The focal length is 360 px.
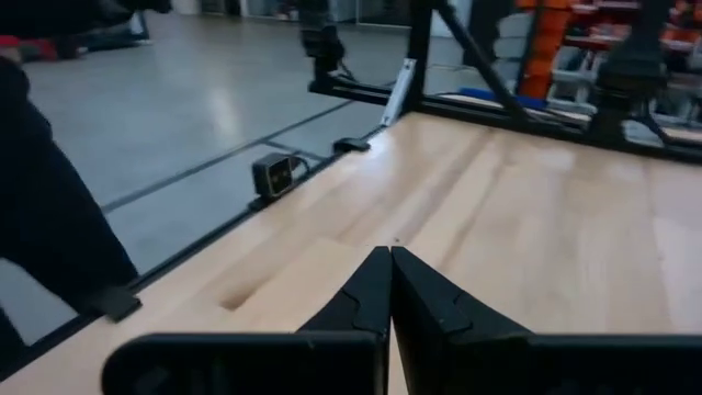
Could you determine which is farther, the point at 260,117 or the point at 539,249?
the point at 260,117

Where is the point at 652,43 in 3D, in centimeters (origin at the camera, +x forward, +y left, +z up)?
(53.5, -45.7, 24.0)

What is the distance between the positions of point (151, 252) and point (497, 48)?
8.509 feet

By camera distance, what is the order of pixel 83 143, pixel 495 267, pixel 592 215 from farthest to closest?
pixel 83 143 > pixel 592 215 > pixel 495 267

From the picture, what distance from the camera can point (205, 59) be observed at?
4922mm

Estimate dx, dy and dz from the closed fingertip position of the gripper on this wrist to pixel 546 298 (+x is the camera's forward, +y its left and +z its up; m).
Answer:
(0.217, -0.170, -0.073)

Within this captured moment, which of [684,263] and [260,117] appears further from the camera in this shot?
[260,117]

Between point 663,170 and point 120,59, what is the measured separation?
20.030ft

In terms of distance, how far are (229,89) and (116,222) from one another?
2.424 metres

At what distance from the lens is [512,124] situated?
2.236 ft

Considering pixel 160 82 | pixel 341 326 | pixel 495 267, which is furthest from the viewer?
pixel 160 82

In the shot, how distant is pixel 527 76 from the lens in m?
2.461

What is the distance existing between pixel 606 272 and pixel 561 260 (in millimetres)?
41

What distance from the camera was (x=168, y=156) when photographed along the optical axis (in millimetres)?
2474

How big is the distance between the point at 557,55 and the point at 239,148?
220.1 cm

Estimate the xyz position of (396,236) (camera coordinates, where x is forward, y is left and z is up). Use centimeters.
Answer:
(40.3, -5.0, -4.1)

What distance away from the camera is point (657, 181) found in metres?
0.516

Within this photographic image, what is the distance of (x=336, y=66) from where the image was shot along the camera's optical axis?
85.8cm

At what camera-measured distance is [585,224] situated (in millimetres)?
424

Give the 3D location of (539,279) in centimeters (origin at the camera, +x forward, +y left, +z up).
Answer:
(34.8, -18.4, -7.8)

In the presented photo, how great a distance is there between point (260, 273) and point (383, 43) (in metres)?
5.749

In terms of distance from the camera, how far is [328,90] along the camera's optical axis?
87.4 cm

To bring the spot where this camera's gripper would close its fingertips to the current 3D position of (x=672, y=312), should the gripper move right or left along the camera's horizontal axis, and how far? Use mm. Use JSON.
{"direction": "right", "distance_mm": 275}

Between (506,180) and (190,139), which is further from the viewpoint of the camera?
(190,139)

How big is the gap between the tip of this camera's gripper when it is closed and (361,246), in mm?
281

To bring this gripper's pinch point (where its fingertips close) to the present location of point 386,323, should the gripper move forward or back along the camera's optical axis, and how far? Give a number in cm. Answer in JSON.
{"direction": "back", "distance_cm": 4.5}

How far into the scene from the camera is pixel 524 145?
622mm
